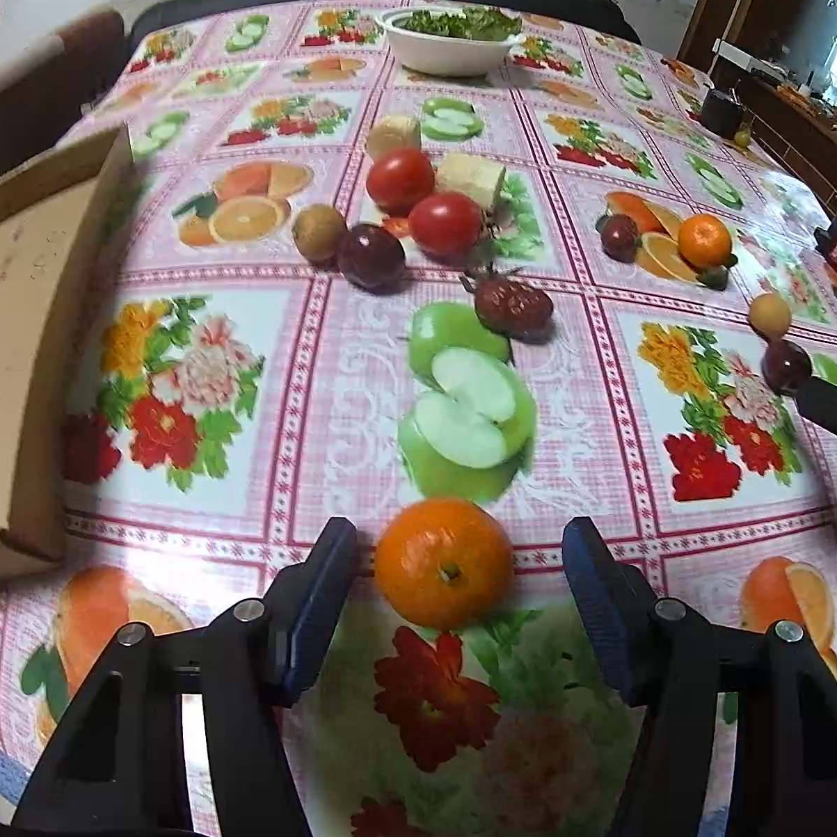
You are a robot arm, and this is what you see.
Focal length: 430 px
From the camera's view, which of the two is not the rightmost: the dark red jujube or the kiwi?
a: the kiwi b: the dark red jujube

a

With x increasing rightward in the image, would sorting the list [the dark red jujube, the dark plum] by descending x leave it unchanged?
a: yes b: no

a

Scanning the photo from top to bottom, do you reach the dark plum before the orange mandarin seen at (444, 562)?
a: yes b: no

a

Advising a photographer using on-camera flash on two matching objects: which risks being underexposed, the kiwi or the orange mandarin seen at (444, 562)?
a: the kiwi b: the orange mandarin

a

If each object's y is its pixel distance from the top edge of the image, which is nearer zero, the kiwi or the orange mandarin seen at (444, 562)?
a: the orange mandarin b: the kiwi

b

